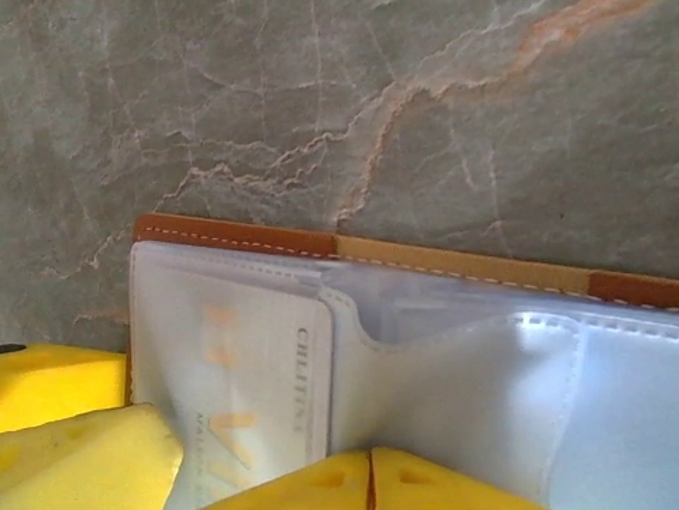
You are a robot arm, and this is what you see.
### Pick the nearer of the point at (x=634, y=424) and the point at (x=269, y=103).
the point at (x=634, y=424)

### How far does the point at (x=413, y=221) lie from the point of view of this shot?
roughly 90 mm

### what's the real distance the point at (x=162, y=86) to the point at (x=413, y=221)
roughly 72 mm

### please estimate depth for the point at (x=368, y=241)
roughly 96 mm

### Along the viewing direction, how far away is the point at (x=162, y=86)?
roughly 128 mm

